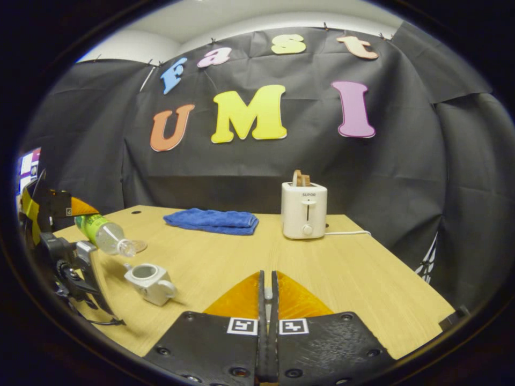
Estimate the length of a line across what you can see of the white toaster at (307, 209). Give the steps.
Physical size: about 13.0 cm
Edges: (281, 208), (326, 210)
Size in the image = sqrt((326 - 281)^2 + (210 - 208)^2) = 45 px
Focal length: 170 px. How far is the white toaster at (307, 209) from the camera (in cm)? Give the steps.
Depth = focal length * physical size / size in the image = 170 * 13.0 / 45 = 49.1 cm
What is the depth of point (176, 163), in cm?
79.5
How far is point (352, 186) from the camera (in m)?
0.653
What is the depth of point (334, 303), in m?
0.201
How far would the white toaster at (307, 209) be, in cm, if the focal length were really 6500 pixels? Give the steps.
Depth = focal length * physical size / size in the image = 6500 * 13.0 / 45 = 1877.8 cm
